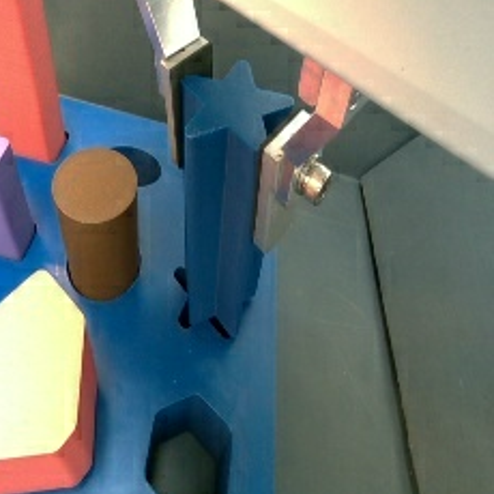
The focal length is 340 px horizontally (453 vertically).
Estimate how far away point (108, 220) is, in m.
0.155
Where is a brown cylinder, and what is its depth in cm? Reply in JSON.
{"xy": [93, 190], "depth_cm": 16.2}
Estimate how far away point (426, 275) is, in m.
0.262
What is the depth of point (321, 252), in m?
0.303
